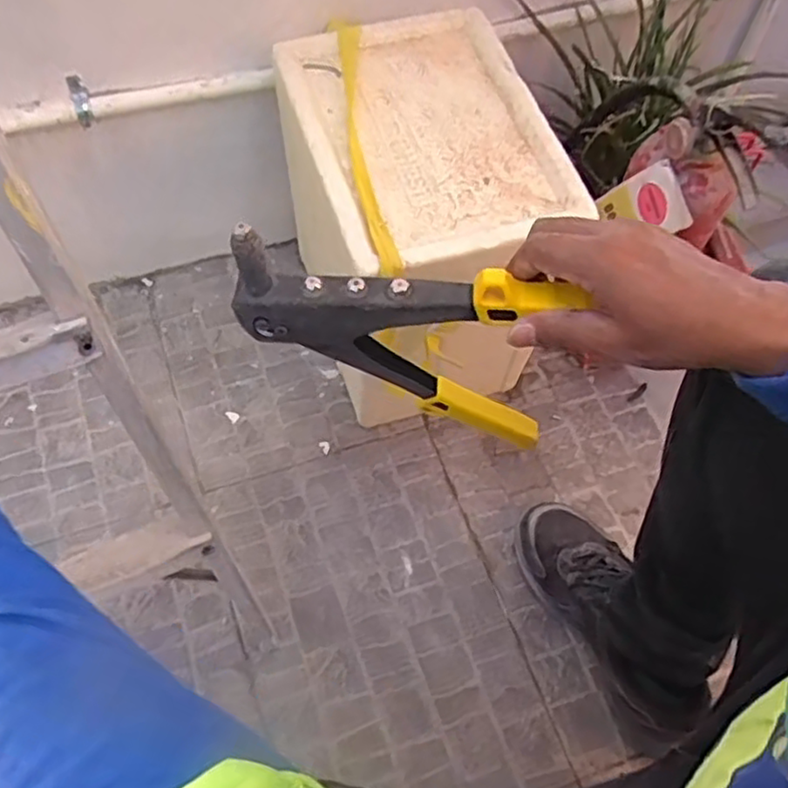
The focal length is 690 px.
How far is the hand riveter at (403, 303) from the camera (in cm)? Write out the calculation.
Endpoints: (231, 305), (534, 420)
Physical size: about 21.3 cm
Size in the image = sqrt((534 - 231)^2 + (420 - 305)^2) = 324 px
Distance from the camera = focal length * physical size / size in the image = 690 * 21.3 / 324 = 45.4 cm
